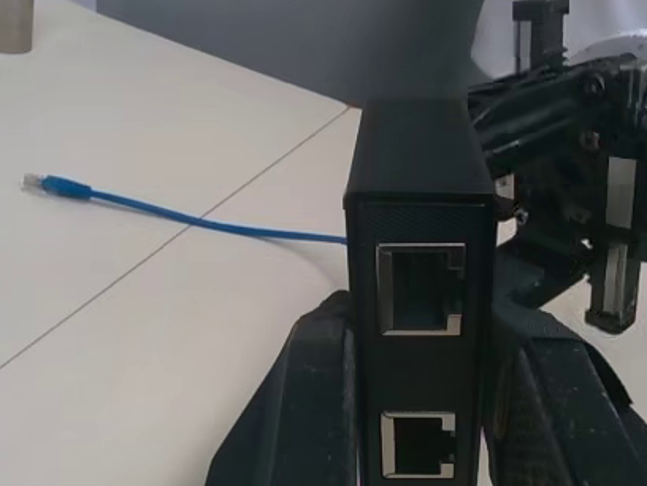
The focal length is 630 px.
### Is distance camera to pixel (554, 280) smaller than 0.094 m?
No.

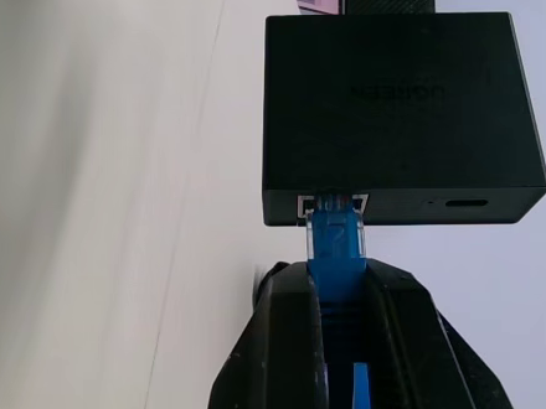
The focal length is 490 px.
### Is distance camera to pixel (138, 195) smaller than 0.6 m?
Yes.

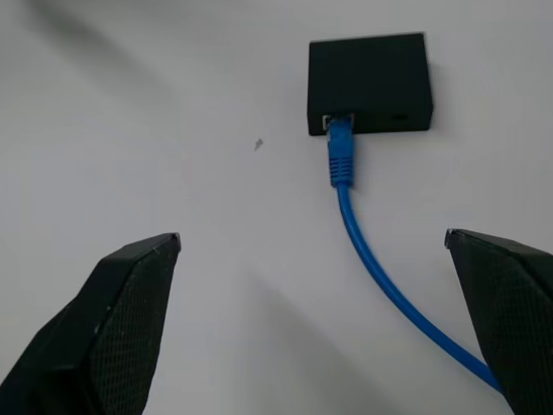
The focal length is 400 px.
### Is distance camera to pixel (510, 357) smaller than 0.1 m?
Yes.

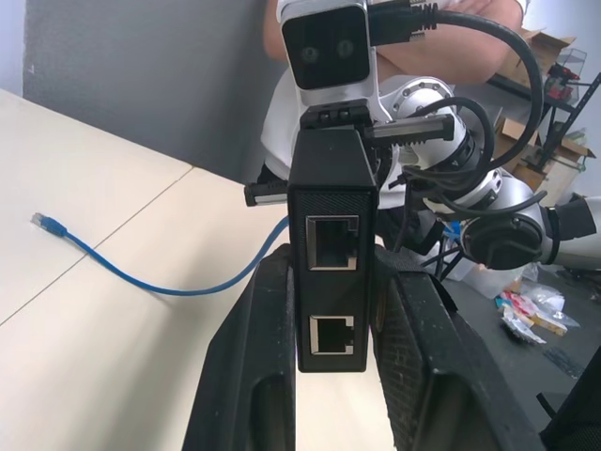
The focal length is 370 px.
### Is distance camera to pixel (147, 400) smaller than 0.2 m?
No.

